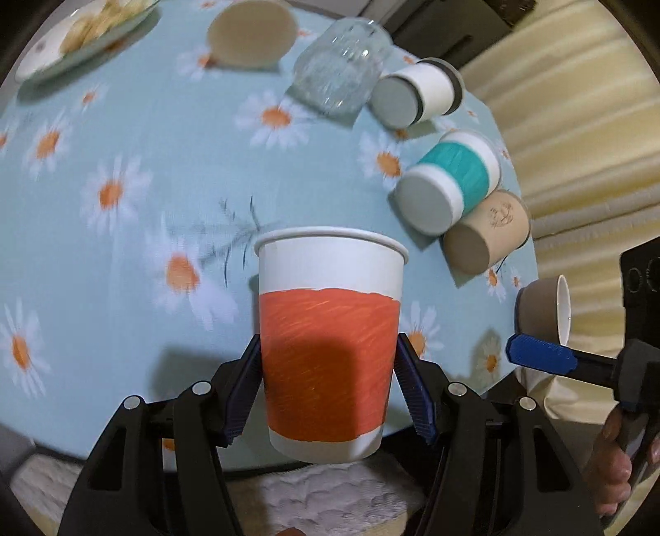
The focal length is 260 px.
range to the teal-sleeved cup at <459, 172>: 16 cm
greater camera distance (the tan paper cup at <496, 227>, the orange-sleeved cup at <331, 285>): the tan paper cup
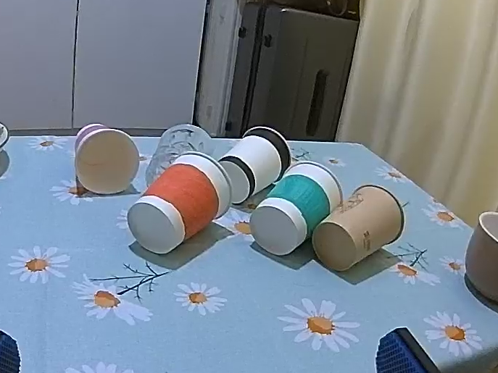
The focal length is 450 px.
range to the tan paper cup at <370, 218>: 42 cm
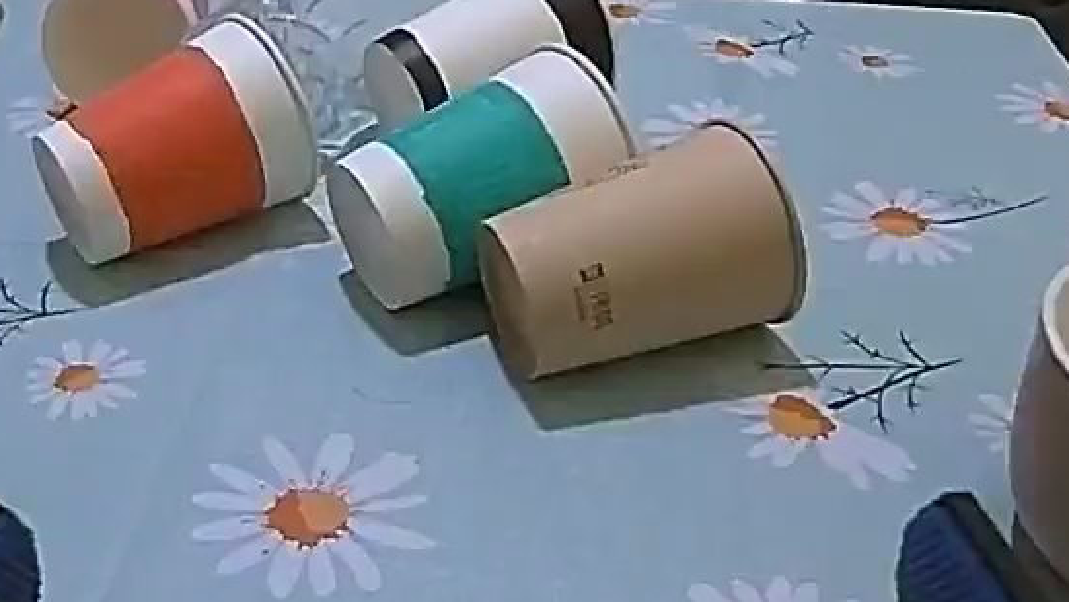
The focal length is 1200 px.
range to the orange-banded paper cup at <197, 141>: 42 cm
